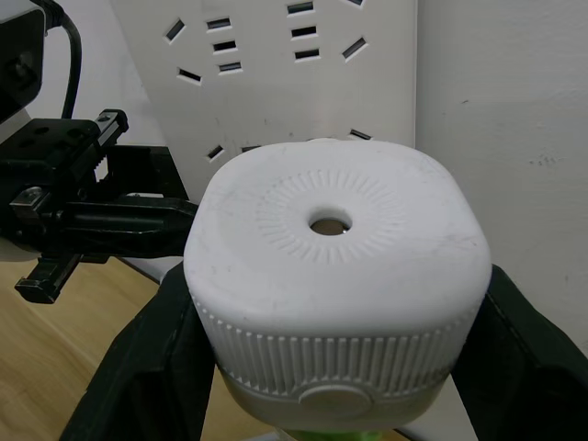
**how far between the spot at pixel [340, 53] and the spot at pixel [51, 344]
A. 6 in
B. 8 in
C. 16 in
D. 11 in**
C

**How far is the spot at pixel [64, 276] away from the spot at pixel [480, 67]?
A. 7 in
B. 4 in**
A

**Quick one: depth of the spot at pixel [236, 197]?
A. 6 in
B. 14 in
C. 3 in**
C

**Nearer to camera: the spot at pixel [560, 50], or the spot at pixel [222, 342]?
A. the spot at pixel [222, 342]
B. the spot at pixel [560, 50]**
A

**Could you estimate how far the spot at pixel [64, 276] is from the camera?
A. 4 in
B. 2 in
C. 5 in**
C

